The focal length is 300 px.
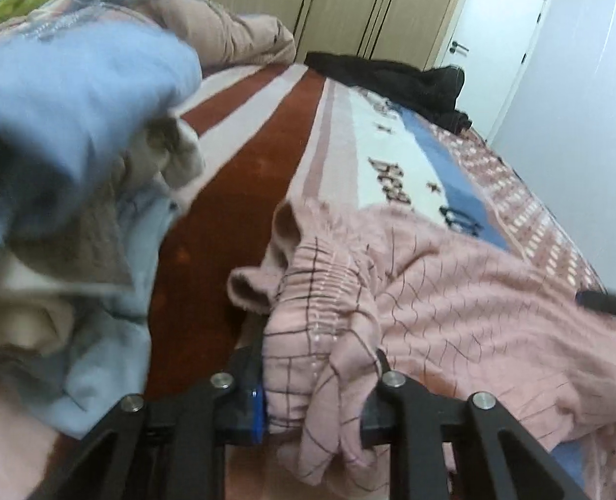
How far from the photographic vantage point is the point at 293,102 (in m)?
0.565

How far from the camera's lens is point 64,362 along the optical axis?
95mm

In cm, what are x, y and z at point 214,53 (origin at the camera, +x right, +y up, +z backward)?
(-24.5, 51.4, -64.1)

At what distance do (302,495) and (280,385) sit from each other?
0.075 m

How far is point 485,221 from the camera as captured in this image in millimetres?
379

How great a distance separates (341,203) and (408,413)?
257 millimetres

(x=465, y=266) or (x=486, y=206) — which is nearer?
(x=465, y=266)

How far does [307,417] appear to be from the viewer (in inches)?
3.12

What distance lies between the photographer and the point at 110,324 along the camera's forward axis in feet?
0.388

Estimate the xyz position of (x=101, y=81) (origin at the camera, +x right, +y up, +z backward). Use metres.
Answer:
(-0.075, 0.061, -0.077)

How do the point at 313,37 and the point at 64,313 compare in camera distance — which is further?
the point at 313,37

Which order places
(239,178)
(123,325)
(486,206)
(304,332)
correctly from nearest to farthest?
1. (304,332)
2. (123,325)
3. (239,178)
4. (486,206)

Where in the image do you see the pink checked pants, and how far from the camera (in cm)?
(456,307), 19.4 cm

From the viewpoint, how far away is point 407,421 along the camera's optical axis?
0.206 feet

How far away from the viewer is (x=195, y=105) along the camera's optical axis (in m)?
0.451

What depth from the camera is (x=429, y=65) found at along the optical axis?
1601 millimetres

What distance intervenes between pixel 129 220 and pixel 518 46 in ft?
10.298

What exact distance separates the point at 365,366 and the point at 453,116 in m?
0.873
